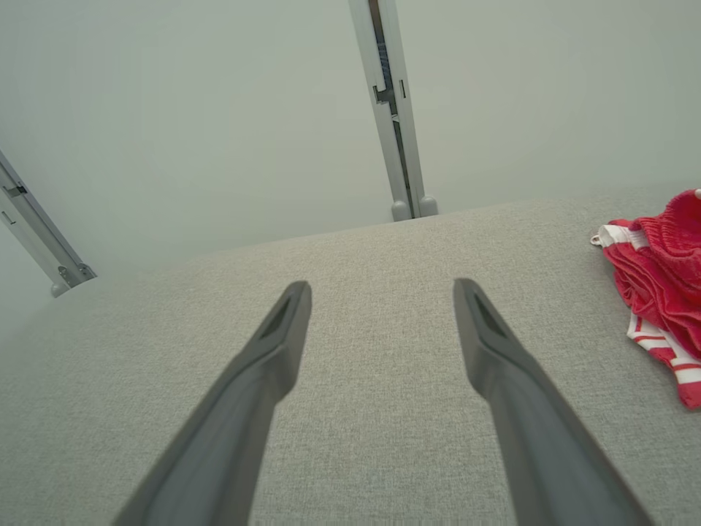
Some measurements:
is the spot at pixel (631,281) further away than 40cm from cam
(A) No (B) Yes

(A)

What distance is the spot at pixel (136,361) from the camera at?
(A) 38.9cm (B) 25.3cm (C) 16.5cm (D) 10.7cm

(A)

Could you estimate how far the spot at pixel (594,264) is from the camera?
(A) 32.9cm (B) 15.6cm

(A)

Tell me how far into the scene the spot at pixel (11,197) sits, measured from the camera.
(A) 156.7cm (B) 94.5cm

(B)

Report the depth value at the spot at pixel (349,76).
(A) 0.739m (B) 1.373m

(A)

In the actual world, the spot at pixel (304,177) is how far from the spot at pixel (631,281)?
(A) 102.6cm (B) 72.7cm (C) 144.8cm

(B)

